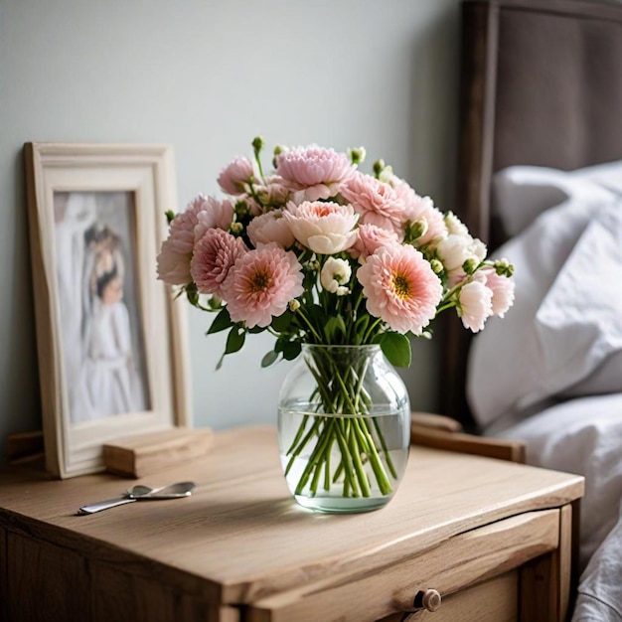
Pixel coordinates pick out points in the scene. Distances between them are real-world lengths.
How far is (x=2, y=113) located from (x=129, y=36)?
0.24m

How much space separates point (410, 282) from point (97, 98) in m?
0.59

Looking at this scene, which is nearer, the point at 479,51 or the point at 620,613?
the point at 620,613

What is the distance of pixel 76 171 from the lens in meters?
1.37

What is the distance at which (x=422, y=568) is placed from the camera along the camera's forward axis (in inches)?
44.7

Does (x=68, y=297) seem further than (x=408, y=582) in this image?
Yes

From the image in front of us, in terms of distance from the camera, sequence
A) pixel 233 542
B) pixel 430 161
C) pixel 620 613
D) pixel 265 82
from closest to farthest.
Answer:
pixel 233 542
pixel 620 613
pixel 265 82
pixel 430 161

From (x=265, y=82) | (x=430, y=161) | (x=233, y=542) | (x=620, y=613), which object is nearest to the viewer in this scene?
(x=233, y=542)

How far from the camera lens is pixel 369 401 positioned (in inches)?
47.5

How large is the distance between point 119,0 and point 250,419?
0.72m

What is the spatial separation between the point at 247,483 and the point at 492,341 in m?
0.64

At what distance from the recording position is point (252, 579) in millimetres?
953

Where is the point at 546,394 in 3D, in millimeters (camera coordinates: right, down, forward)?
(412, 147, 1727)

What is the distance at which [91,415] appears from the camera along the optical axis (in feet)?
4.57

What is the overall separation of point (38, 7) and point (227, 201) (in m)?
0.41

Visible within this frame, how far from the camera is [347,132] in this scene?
1769 millimetres

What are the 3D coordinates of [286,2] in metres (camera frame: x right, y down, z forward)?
(-0.04, -0.51, 1.64)

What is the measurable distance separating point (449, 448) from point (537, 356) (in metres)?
0.25

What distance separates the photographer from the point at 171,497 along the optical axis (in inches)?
48.9

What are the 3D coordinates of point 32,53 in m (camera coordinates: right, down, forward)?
(-0.38, -0.35, 1.34)

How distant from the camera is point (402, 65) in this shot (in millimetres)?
1851

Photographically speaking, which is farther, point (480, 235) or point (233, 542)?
point (480, 235)

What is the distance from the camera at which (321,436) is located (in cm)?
120
